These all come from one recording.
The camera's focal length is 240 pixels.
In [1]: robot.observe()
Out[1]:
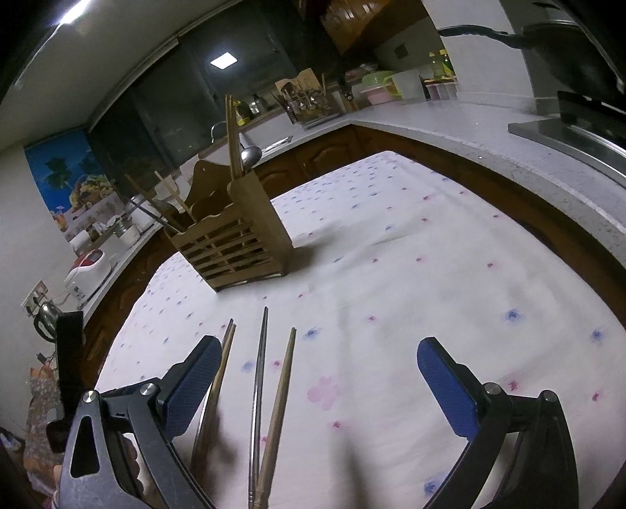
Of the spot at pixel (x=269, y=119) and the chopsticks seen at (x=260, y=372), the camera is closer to the chopsticks seen at (x=260, y=372).
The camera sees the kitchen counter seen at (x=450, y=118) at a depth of 17.1 inches.
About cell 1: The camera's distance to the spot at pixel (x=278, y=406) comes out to 6.9 inches.
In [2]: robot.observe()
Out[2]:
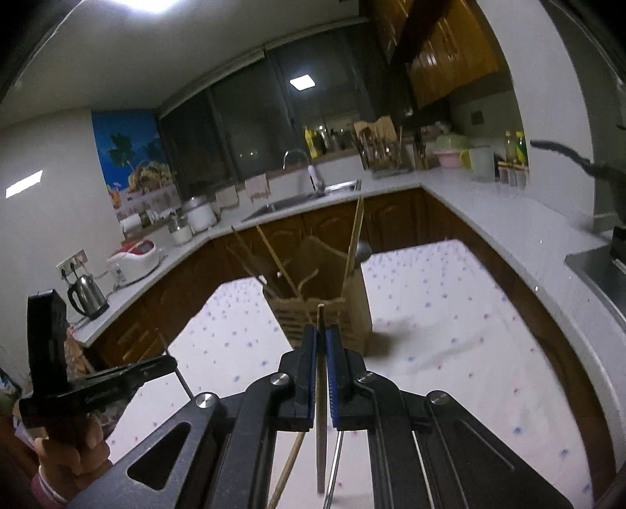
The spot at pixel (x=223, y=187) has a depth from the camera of 82.9 inches.
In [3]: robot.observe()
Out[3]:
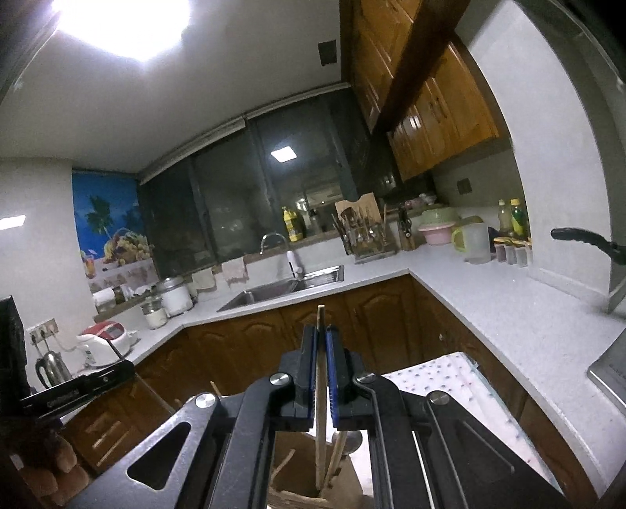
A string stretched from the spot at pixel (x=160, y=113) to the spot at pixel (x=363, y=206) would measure 66.1 inches.
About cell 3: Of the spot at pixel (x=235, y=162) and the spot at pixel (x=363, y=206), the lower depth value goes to the spot at pixel (x=363, y=206).
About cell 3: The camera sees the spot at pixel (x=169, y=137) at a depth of 62.6 inches.
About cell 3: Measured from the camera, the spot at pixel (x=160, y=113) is 48.0 inches away.
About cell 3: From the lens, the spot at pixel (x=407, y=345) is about 49.4 inches away.
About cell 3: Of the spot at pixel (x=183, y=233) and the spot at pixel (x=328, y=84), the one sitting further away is the spot at pixel (x=183, y=233).
